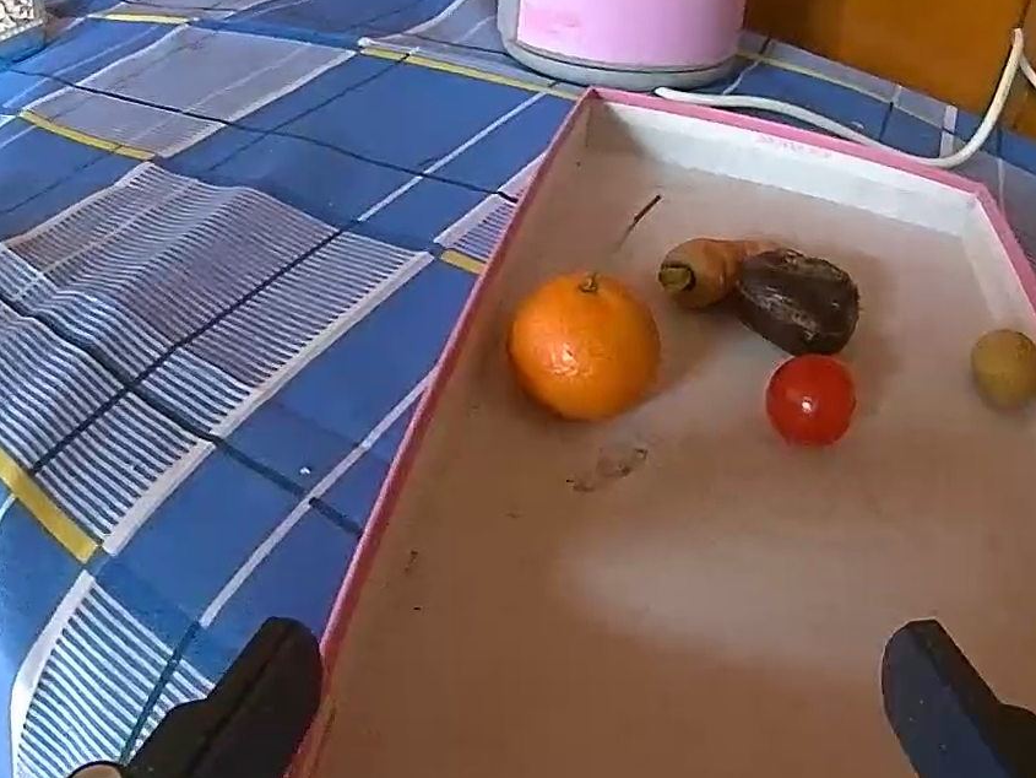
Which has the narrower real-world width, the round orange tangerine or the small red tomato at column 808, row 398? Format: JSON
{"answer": "small red tomato"}
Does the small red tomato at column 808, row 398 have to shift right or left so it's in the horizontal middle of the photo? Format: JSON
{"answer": "left"}
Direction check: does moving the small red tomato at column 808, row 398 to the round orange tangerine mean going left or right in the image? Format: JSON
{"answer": "left"}
